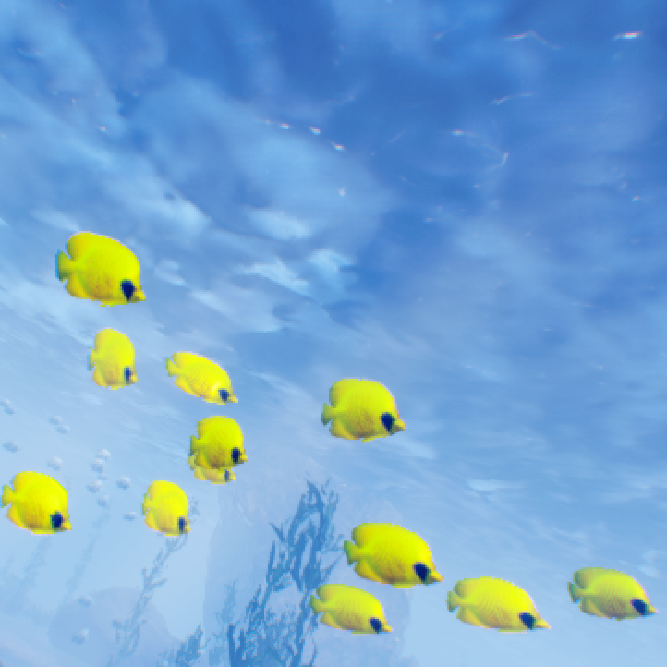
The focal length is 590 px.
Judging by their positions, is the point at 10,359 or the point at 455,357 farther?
the point at 10,359

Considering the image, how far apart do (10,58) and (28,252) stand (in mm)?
8520

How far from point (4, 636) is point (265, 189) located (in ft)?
73.2

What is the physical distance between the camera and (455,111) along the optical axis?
1044 cm

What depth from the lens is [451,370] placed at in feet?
56.5

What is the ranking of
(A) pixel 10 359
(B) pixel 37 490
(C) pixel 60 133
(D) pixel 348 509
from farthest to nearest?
1. (A) pixel 10 359
2. (D) pixel 348 509
3. (C) pixel 60 133
4. (B) pixel 37 490

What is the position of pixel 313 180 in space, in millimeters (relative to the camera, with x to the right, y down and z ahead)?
(-511, -2977, 12646)

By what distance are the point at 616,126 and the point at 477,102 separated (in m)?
2.01

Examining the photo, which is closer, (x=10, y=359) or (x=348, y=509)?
(x=348, y=509)

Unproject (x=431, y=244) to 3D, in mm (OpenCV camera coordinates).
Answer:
(1932, -1719, 13190)

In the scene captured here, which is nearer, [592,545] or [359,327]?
[359,327]

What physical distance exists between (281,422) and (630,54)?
754 inches

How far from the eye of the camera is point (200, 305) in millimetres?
18772

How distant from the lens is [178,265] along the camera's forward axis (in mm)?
17098

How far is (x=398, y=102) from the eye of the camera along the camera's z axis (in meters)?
10.6

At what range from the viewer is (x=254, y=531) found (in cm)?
2747

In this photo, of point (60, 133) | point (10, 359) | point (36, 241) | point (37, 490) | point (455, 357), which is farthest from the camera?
point (10, 359)

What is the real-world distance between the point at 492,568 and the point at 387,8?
33.1 meters

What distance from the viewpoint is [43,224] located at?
17564 mm

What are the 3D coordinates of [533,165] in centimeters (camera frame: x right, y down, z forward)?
(317, -263, 1086)

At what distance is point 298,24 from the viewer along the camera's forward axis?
9.97 m

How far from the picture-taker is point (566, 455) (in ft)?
63.7

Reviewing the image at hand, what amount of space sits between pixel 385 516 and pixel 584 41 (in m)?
24.7
